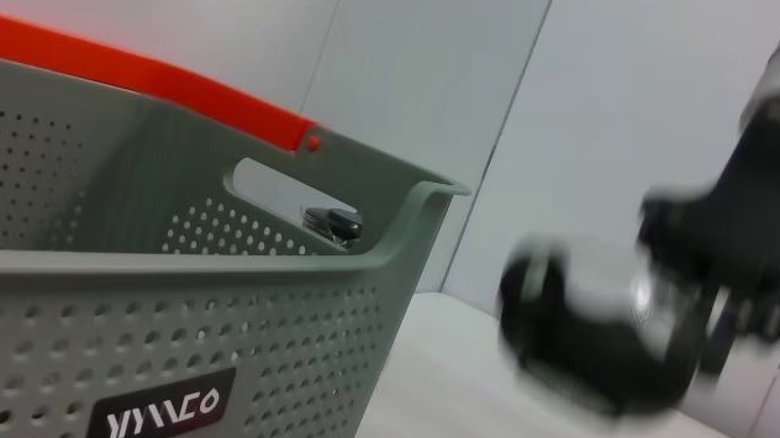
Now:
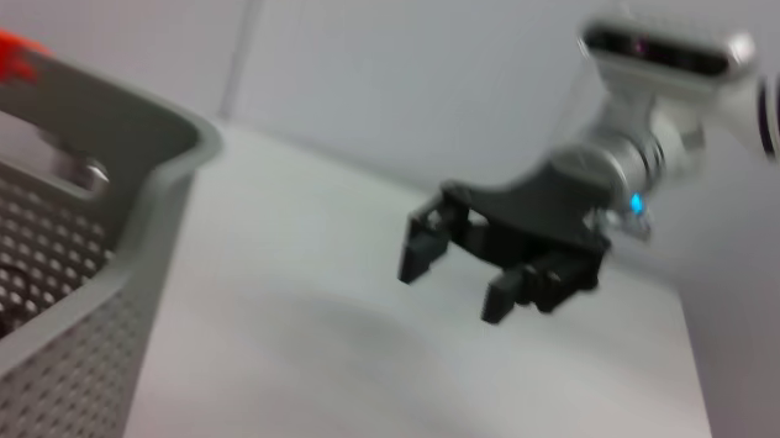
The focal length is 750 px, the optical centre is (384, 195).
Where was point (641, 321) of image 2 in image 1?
out of view
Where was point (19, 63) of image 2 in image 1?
[312, 138]
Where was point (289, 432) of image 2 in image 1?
out of view
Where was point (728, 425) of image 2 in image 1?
out of view
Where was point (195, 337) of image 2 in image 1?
[406, 437]
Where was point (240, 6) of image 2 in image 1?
[474, 175]
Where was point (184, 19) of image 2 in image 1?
hidden
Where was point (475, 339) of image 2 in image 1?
out of view
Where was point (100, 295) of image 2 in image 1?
[365, 266]
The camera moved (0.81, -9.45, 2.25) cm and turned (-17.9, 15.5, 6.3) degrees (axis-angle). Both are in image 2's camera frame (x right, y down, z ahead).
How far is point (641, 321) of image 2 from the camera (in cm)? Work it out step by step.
Match in image 1: out of view, so can't triangulate
Estimated depth ≈ 79.8 cm
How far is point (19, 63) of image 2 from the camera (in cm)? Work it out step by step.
Match in image 1: (312, 138)
Lens distortion: small
With the camera's turn undone = (312, 138) rotated by (17.9, -15.5, -6.3) degrees = (59, -104)
Parallax in y = -104 - 63 = -167 px
Pixels from centre = -104 - 195 = -299 px
Depth = (focal length · move down - pixels from centre · move ahead) / parallax = (750 · (-9.45) - (-299) · 2.25) / (-167) = (-7087.5 - (-672.75)) / (-167) = -6414.75 / (-167) = 38.4 cm
